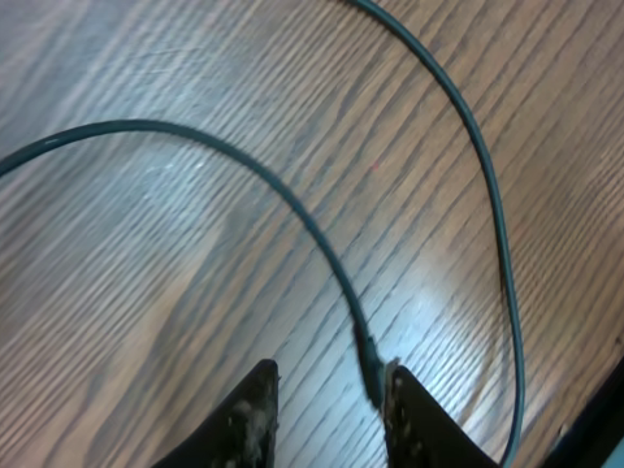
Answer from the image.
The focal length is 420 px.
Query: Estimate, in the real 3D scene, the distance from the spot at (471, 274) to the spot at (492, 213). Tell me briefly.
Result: The distance separating the spot at (471, 274) and the spot at (492, 213) is roughly 30 millimetres.
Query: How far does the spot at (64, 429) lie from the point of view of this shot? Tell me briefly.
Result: The spot at (64, 429) has a depth from the camera of 172 millimetres.
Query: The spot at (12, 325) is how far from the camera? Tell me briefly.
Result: The camera sees the spot at (12, 325) at a depth of 166 millimetres.
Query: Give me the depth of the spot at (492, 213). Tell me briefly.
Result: The spot at (492, 213) has a depth from the camera of 194 millimetres.
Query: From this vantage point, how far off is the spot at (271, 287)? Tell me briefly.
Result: From the lens, the spot at (271, 287) is about 180 millimetres away.
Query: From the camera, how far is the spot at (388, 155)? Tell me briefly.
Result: The distance between the lens and the spot at (388, 155) is 183 millimetres.
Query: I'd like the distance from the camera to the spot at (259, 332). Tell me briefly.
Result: In camera coordinates, the spot at (259, 332) has a depth of 182 millimetres.
